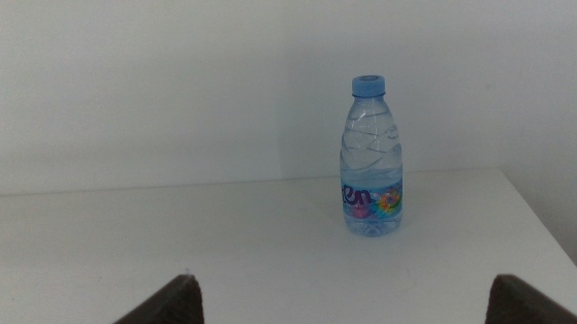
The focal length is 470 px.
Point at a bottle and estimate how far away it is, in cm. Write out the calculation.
Pixel: (372, 150)
Edges: (371, 75), (371, 235)
Span in pixels = 235 - 75 = 160 px
True span ~ 16.5 cm
Depth = focal length * true span / span in pixels = 470 * 16.5 / 160 = 48.5 cm
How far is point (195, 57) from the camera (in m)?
0.586
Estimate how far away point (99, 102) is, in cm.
61.6
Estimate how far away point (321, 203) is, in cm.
59.3
